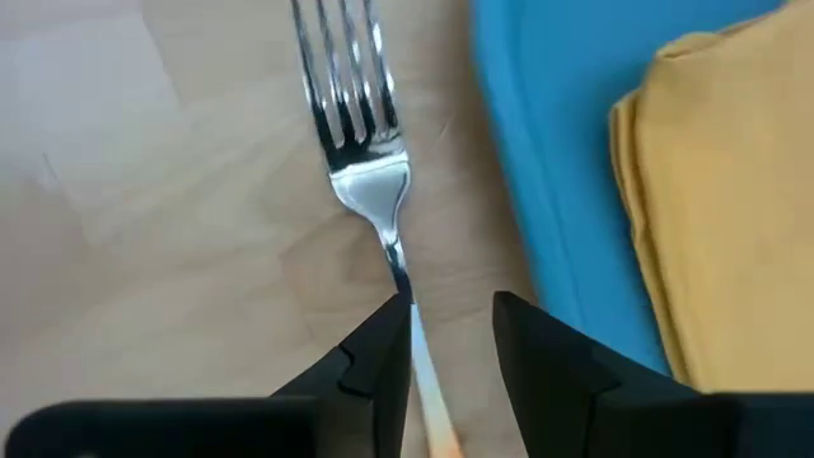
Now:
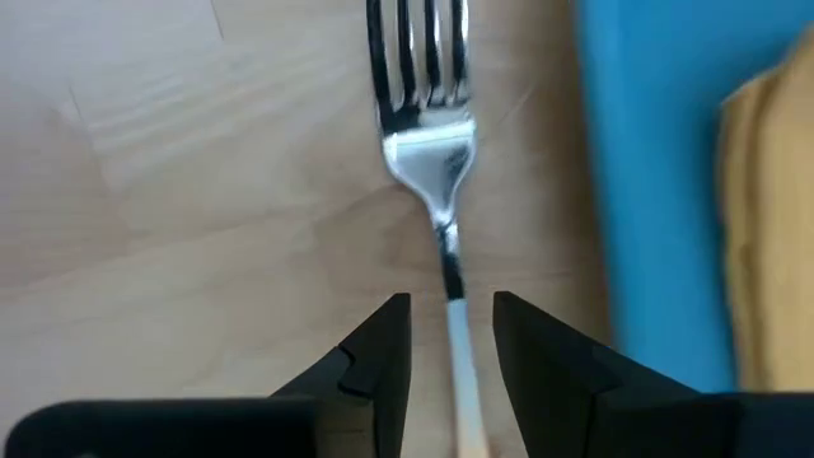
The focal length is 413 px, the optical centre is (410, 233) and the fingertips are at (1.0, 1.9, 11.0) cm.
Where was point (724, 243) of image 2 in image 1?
[630, 233]
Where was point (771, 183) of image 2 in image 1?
[655, 176]
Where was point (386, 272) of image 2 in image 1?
[345, 289]
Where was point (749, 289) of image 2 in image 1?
[653, 265]
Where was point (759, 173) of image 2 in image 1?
[644, 169]
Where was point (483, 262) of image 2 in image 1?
[427, 271]
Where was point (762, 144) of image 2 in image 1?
[639, 146]
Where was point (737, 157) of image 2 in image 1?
[623, 157]
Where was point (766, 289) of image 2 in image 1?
[666, 264]
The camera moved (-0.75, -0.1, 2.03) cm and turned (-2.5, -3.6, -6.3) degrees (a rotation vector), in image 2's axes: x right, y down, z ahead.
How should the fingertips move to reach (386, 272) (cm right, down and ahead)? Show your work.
Match in image 1: (345, 289)
Lens distortion: small
With the camera's turn undone = (345, 289) rotated by (2.5, 3.6, 6.3) degrees = (367, 264)
Shift in x = 367 − 386 = -19 px
Pixels from centre = 367 − 410 = -43 px
Depth = (focal length × move right − pixels from centre × move ahead) ÷ shift = (413 × (-0.75) − (-43) × 2.03) ÷ (-19) = (-309.75 − (-87.29)) ÷ (-19) = -222.46 ÷ (-19) = 11.7 cm
Right of the camera = (x − centre x) × depth ÷ focal length = (386 − 410) × 11.7 ÷ 413 = -0.7 cm
Down from the camera = (y − centre y) × depth ÷ focal length = (272 − 233) × 11.7 ÷ 413 = 1.1 cm
Offset = (right, down, depth) − fingertips = (-0.7, 1.1, 11.7) − (1.0, 1.9, 11.0) = (-1.7, -0.8, 0.7) cm
Would closing now pinch that exact spot? maybe
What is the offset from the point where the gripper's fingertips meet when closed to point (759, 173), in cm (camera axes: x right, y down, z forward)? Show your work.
Match in image 1: (644, 169)
Lens distortion: small
With the camera's turn undone = (644, 169) rotated by (2.5, 3.6, 6.3) degrees = (688, 176)
Shift in x = 688 − 759 = -71 px
Pixels from centre = 688 − 410 = 278 px
Depth = (focal length × move right − pixels from centre × move ahead) ÷ shift = (413 × (-0.75) − 278 × 2.03) ÷ (-71) = (-309.75 − 564.34) ÷ (-71) = -874.09 ÷ (-71) = 12.3 cm
Right of the camera ≈ 10.6 cm
Down from the camera ≈ -1.8 cm
Offset = (right, down, depth) − fingertips = (10.6, -1.8, 12.3) − (1.0, 1.9, 11.0) = (9.6, -3.7, 1.3) cm
Would closing now pinch that exact spot? no
